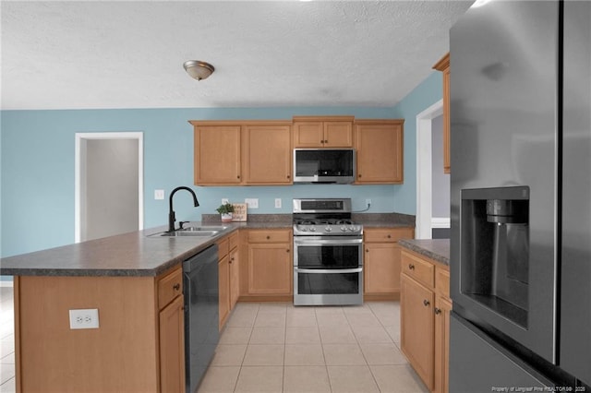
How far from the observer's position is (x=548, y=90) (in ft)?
2.05

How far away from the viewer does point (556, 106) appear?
0.61 m

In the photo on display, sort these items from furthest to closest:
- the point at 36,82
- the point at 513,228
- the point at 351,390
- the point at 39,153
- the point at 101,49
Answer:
1. the point at 39,153
2. the point at 36,82
3. the point at 101,49
4. the point at 351,390
5. the point at 513,228

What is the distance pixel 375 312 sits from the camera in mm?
2977

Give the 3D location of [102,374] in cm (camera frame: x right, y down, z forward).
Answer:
(-79, 73, 119)

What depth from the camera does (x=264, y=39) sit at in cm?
211

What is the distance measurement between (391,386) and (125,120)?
4.01 meters

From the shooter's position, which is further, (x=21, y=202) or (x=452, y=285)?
(x=21, y=202)

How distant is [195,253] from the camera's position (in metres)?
1.73

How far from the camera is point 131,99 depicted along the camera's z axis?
336cm

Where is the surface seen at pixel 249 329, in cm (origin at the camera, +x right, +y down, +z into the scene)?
(-41, 119, 258)

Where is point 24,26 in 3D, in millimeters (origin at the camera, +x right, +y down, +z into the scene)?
(-1826, -1148, 1944)

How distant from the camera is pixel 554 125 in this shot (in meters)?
0.61

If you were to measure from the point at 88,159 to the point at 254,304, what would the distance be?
134 inches

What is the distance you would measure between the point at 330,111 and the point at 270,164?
1.08 metres

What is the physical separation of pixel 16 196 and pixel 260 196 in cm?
314

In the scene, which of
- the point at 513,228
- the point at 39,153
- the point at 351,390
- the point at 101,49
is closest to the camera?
the point at 513,228

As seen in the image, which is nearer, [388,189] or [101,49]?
[101,49]

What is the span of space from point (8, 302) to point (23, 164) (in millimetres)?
1690

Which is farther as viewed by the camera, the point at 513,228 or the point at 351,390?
the point at 351,390

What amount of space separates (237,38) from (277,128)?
1.39m

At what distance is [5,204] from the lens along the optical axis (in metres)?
3.71

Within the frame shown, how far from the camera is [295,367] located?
6.55 ft
